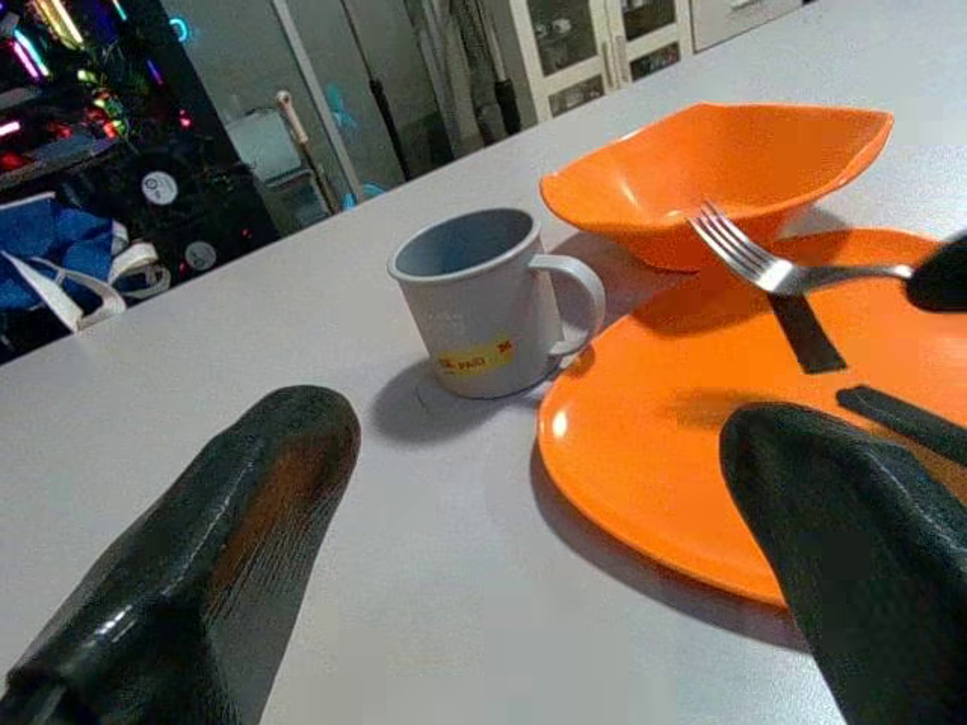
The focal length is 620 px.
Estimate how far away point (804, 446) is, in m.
0.08
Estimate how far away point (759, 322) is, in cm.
30.1
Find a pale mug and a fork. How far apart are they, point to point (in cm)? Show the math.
Pale mug: at (472, 275), depth ≈ 27.8 cm
Fork: at (777, 275), depth ≈ 24.3 cm
Gap across the image ≈ 12.2 cm
Depth gap = 27.8 − 24.3 = 3.5 cm
Total distance = √(gap across the image² + depth gap²) = √(12.2² + 3.5²) = 12.7 cm
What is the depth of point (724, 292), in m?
0.33
